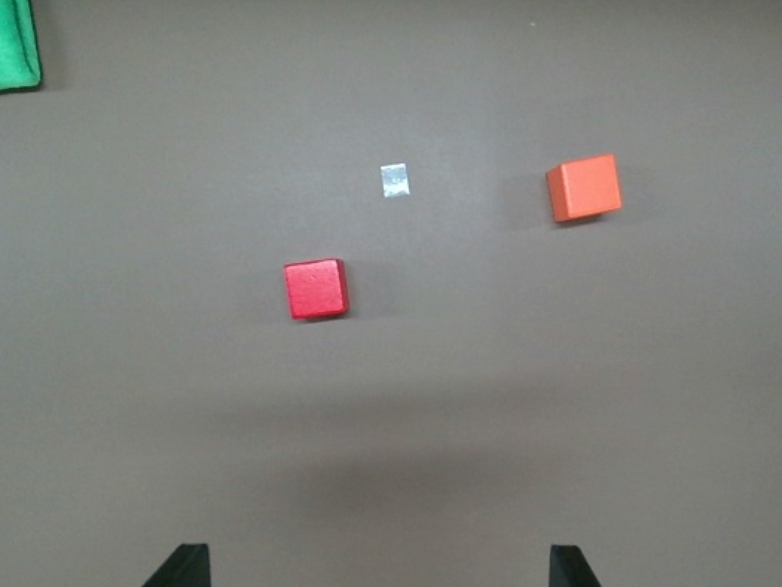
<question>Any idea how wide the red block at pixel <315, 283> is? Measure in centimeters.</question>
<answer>Just about 5 cm.</answer>
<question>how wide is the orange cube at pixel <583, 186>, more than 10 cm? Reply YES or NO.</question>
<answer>NO.</answer>
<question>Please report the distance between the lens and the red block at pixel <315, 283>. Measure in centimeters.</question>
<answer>It's 52 cm away.</answer>
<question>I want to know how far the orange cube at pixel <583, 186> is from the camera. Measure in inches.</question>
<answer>That's 20 in.</answer>
